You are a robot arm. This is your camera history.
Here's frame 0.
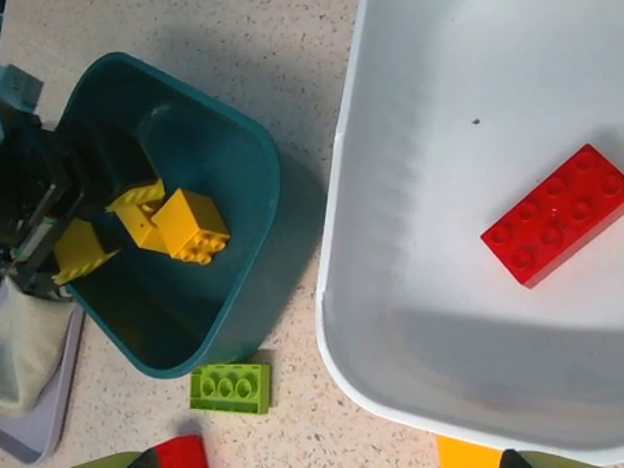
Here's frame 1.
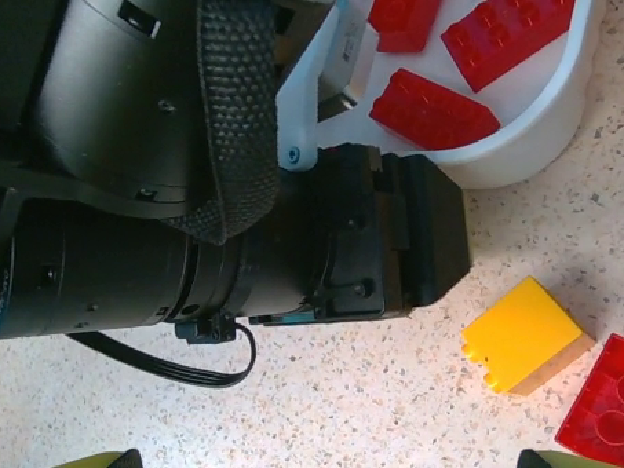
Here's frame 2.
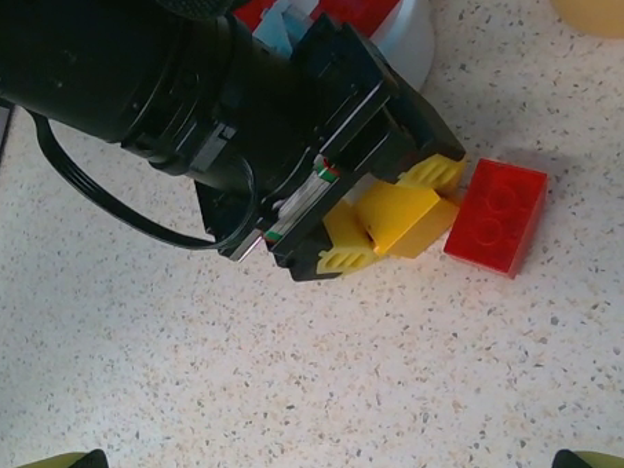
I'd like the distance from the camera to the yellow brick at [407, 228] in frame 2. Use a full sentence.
The range from the camera to the yellow brick at [407, 228] in frame 2 is 25.6 cm.

